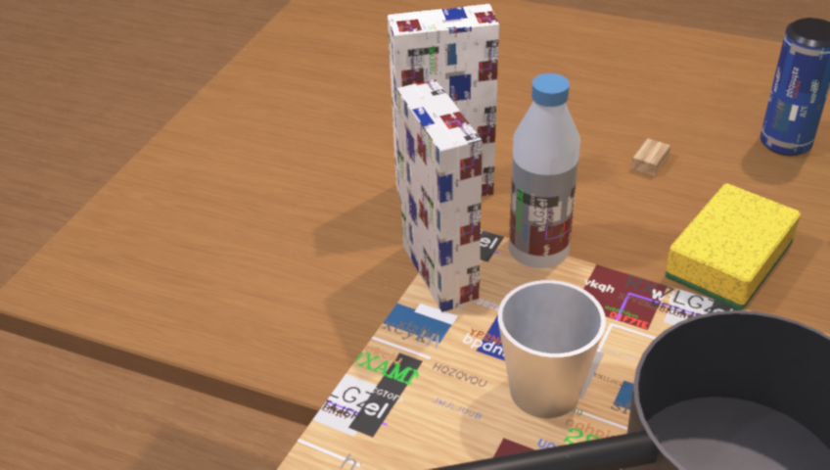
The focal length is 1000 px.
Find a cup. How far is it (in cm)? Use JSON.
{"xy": [549, 330], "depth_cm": 79.9}
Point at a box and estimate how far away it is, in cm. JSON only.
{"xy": [440, 193], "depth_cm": 78.3}
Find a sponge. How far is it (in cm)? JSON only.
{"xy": [732, 246], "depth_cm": 87.1}
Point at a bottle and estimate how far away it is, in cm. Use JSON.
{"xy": [544, 176], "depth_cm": 84.1}
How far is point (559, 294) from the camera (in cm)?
77.8
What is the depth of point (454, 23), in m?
0.870
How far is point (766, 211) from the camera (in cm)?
90.5
